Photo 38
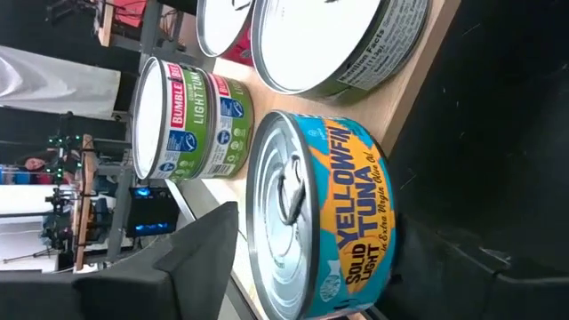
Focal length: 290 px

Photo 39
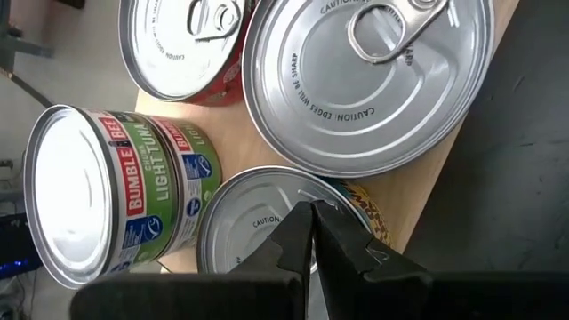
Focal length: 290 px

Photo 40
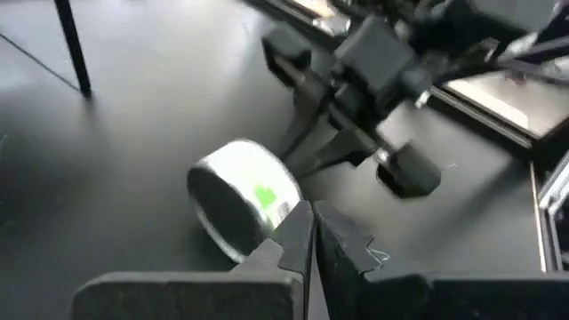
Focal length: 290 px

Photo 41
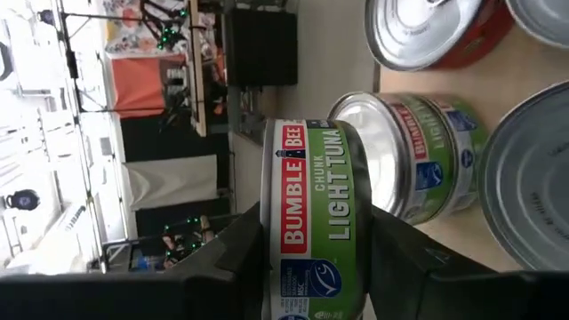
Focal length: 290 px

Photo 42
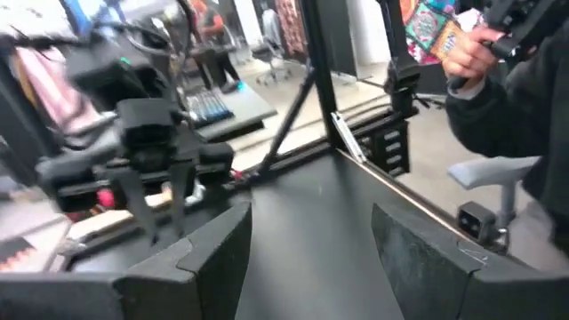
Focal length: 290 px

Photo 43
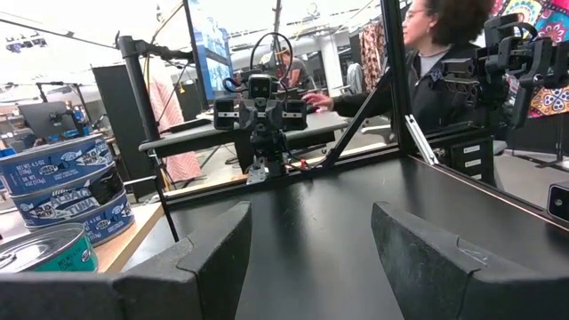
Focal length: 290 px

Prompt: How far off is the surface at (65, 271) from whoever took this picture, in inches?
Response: About 7.5 in.

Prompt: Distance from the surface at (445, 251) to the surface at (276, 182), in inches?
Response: About 27.8 in.

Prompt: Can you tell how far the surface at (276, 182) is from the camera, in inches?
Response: About 30.3 in.

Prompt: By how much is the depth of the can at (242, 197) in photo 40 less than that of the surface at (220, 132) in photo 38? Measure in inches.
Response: 1.3 in.

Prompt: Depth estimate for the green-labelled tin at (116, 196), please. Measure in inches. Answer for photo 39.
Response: About 4.5 in.

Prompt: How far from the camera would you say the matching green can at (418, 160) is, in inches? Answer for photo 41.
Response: About 5.5 in.

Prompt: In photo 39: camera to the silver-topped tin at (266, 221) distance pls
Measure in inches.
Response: About 5.0 in.

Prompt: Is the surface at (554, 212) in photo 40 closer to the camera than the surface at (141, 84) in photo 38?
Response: No.

